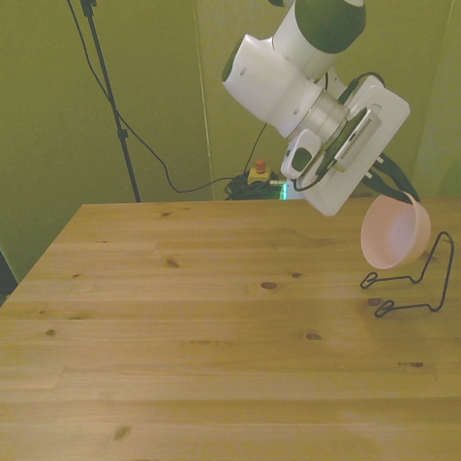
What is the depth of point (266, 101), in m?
0.510
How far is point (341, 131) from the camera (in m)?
0.530
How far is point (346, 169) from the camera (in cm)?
55.3
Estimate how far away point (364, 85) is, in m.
0.547
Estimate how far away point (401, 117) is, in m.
0.545
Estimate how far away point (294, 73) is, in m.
0.509
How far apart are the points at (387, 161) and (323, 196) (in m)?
0.108
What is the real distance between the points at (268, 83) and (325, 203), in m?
0.185
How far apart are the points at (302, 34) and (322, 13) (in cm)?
3.8
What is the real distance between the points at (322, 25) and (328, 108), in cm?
10.1
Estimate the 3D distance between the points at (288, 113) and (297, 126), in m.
0.021
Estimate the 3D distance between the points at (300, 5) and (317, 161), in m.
0.200
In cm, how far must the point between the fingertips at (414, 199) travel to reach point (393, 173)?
5.8
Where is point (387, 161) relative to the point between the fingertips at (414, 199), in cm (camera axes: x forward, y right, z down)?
-2.5, -4.9, -5.5
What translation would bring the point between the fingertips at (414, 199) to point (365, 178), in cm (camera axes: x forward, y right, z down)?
-2.3, -8.1, -3.0
